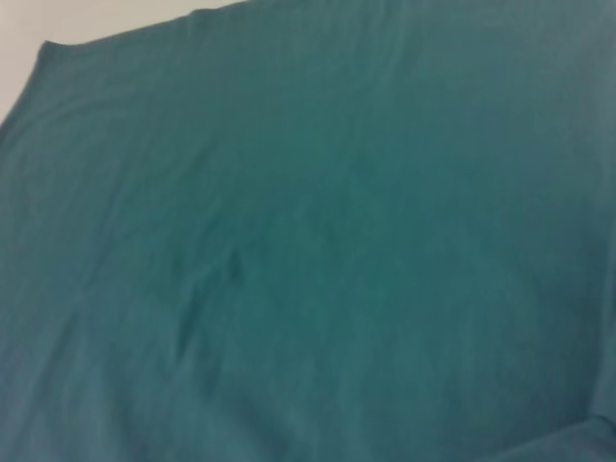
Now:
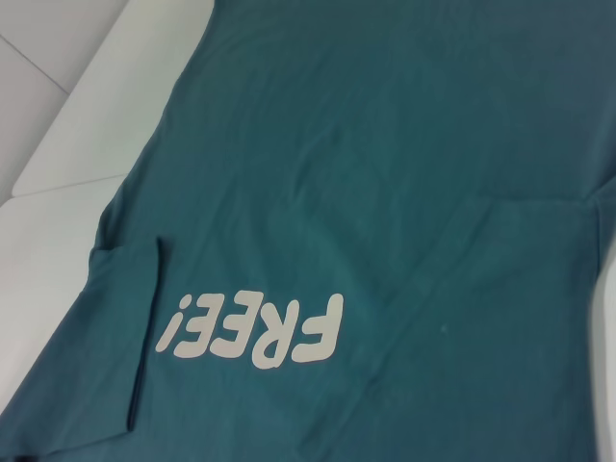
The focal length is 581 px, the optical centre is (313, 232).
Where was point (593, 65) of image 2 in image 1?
[593, 214]
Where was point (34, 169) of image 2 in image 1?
out of view
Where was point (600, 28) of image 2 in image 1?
[587, 164]
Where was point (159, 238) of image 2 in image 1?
out of view
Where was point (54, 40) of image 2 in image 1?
out of view
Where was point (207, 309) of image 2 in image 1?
out of view
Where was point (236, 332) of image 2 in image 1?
out of view
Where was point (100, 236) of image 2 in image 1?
out of view
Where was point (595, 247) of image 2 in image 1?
out of view
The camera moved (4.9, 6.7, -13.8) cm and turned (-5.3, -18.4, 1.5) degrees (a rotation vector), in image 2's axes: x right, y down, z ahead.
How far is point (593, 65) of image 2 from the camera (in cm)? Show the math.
Match in image 1: (593, 214)
Lens distortion: small
Corrected for the turn = (593, 214) rotated by (5.3, 18.4, -1.5) degrees = (880, 136)
Parallax in x = 880 - 593 = 287 px
Pixels from centre = 880 - 313 = 567 px
Depth = (focal length * move right - pixels from centre * move ahead) / parallax = (581 * 4.9 - 567 * (-13.8)) / 287 = (2846.9 - (-7824.6)) / 287 = 10671.5 / 287 = 37.2 cm
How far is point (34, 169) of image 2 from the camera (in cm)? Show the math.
Match in image 1: out of view, so can't triangulate
Depth ~ 88.0 cm
